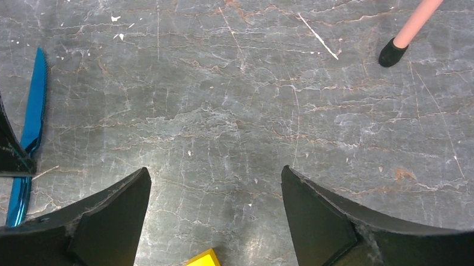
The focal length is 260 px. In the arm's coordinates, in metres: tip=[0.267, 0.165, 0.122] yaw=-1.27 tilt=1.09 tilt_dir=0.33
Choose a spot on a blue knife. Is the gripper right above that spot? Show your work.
Blue knife: pixel (34, 116)
Spot straight below the gripper: (223, 184)
Gap right in the picture ≈ -0.207 m
Gap up in the picture ≈ 0.073 m
Picture right, in the arm's axes = (cos(yaw), sin(yaw)) = (cos(-1.27), sin(-1.27)) = (0.296, -0.955)
Picture up, in the arm's axes = (-sin(yaw), cos(yaw)) = (0.955, 0.296)
Move = gap right × picture right + gap up × picture up = -0.207 × (0.296, -0.955) + 0.073 × (0.955, 0.296) = (0.008, 0.219) m
New position = tip + move = (0.267, 0.165) + (0.008, 0.219) = (0.275, 0.384) m
Length of the move = √(0.008² + 0.219²) = 0.219 m
Lined up (within 0.02 m)? 0.219 ≥ 0.02, so no
